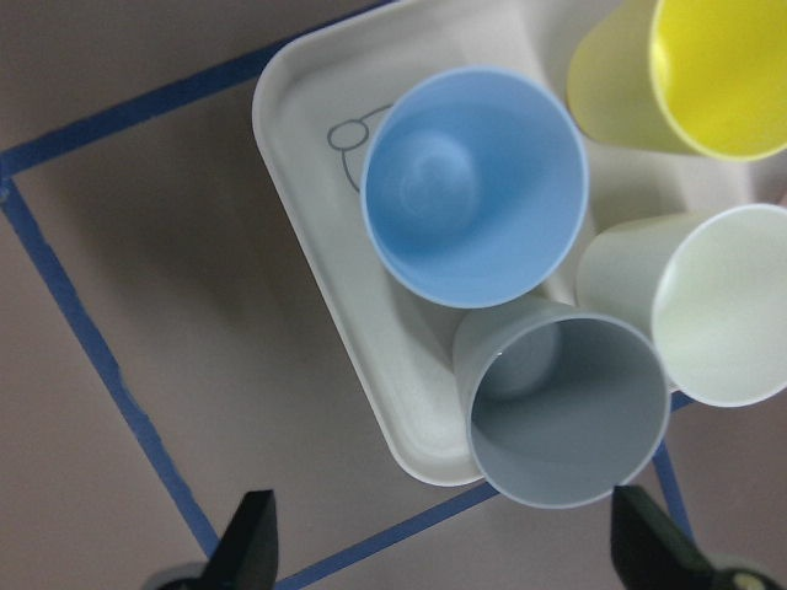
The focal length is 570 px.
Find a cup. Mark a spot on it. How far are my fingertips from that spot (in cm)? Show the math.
Where the fingertips would meet: pixel (441, 501), depth: about 16.0 cm
Cup: pixel (474, 181), depth: about 24.2 cm
Forward = object depth - fingertip depth = 24.2 - 16.0 = 8.2 cm
Right of the fingertips: about 2.0 cm
Down from the fingertips: about -10.7 cm
Distance = sqrt(forward^2 + right^2 + down^2) = sqrt(8.2^2 + 2.0^2 + (-10.7)^2) = 13.6 cm
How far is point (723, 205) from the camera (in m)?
0.279
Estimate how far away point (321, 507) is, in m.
0.284
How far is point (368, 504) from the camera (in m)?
0.287
